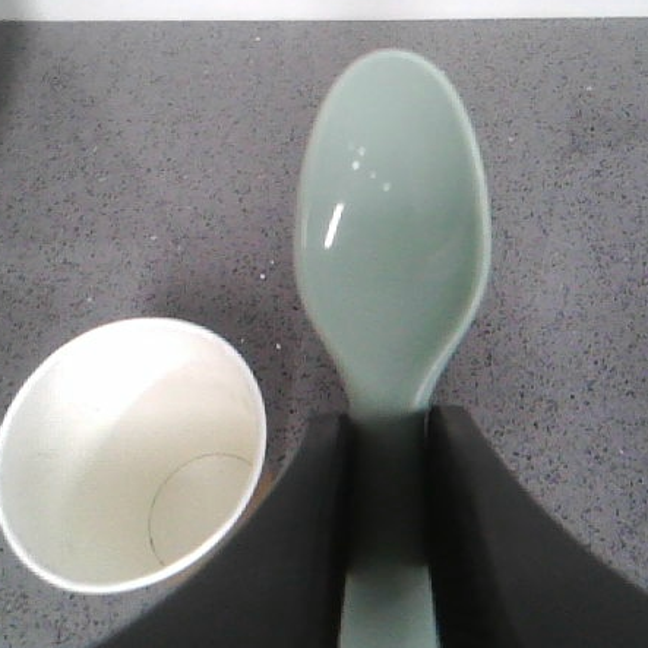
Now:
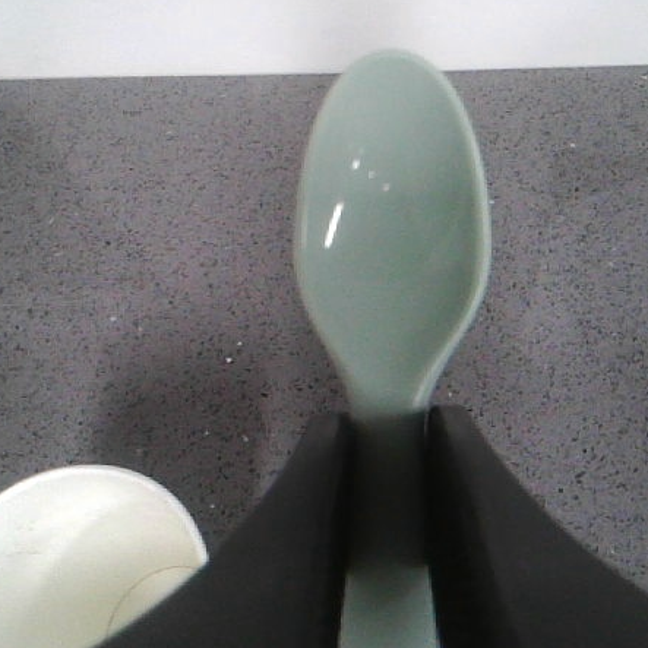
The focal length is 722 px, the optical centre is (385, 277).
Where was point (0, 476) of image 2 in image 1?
hidden
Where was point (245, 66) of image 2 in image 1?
[276, 13]
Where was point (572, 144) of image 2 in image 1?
[588, 87]
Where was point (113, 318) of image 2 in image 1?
[154, 237]
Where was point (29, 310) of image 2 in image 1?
[76, 229]
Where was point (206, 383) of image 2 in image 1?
[242, 296]
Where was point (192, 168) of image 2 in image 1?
[227, 104]
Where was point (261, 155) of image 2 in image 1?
[292, 93]
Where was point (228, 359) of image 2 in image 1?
[262, 275]
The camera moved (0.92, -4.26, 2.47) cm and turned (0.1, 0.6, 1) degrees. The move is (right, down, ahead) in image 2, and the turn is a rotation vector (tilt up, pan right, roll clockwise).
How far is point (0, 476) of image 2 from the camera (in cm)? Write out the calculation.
Same point in image 1: hidden, so can't triangulate
Depth by eye ≈ 36.2 cm
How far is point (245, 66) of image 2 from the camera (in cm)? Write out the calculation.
Same point in image 1: (276, 13)
Lens distortion: small
Corrected for the turn = (276, 13) rotated by (-0.1, -0.6, -1) degrees = (264, 16)
Shift in y = 16 - 66 = -50 px
Pixels from centre = 16 - 277 = -261 px
Depth = (focal length * move down - pixels from centre * move ahead) / shift = (722 * (-4.26) - (-261) * 2.47) / (-50) = (-3075.72 - (-644.67)) / (-50) = -2431.05 / (-50) = 48.6 cm
